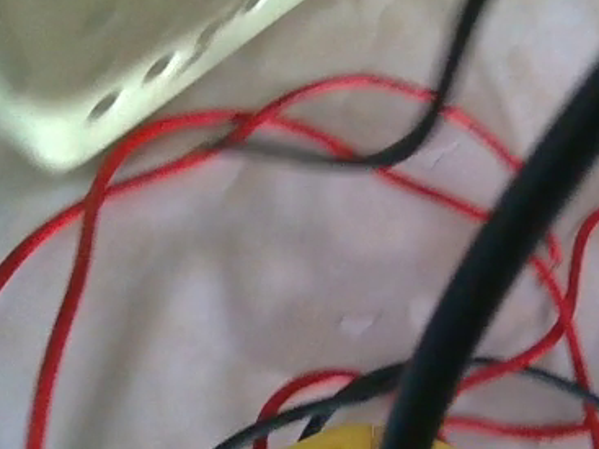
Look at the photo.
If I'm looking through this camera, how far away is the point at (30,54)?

Measured from the camera, the point at (30,54) is 10.3 cm away.

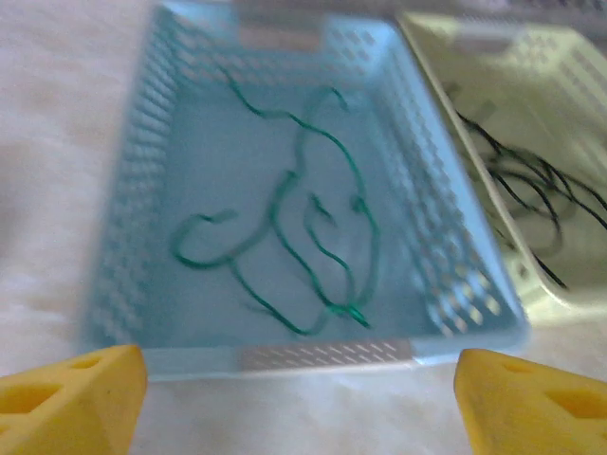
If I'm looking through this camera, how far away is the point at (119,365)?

Measured from the camera, the point at (119,365) is 8.2 cm away.

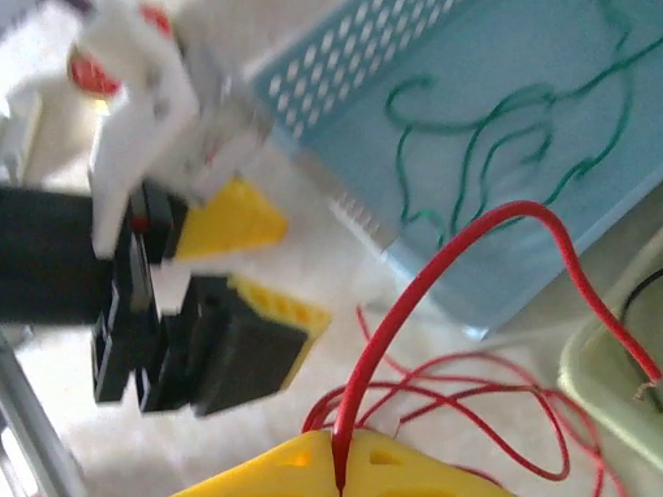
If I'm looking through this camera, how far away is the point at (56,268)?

Measured from the camera, the point at (56,268) is 18.3 cm away.

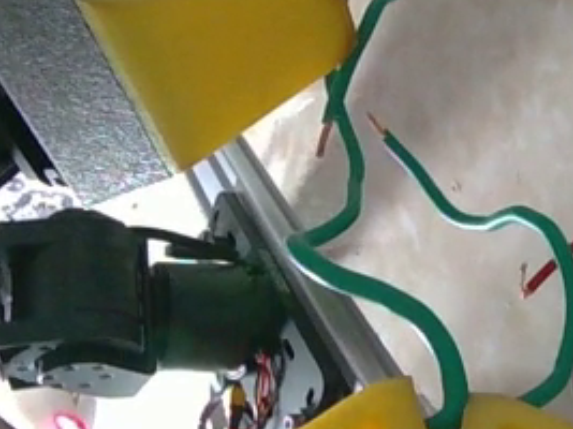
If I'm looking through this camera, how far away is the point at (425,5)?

Measured from the camera, the point at (425,5) is 39.5 cm away.

